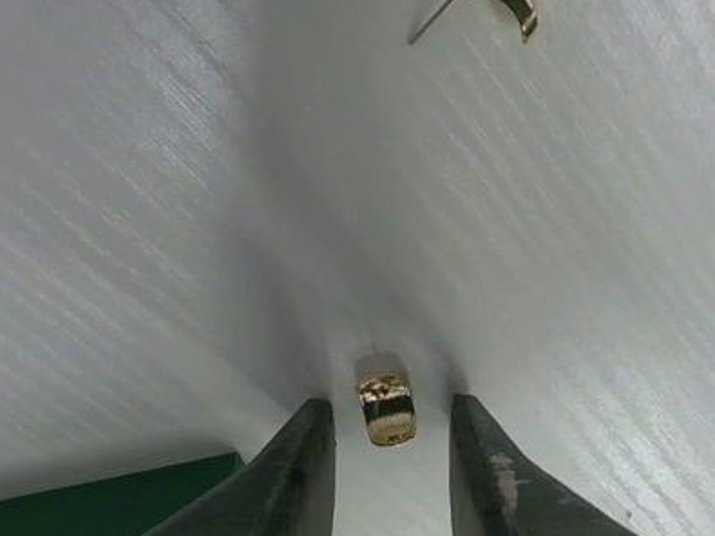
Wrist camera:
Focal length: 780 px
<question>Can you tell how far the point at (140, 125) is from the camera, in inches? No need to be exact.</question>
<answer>5</answer>
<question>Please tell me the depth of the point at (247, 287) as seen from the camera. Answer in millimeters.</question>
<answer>135</answer>
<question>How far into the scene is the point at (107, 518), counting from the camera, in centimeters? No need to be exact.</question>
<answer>15</answer>
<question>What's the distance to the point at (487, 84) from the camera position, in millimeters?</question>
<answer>115</answer>
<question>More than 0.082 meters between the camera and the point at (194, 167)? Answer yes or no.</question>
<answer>Yes</answer>
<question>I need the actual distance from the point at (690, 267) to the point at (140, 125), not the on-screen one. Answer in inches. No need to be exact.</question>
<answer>4</answer>
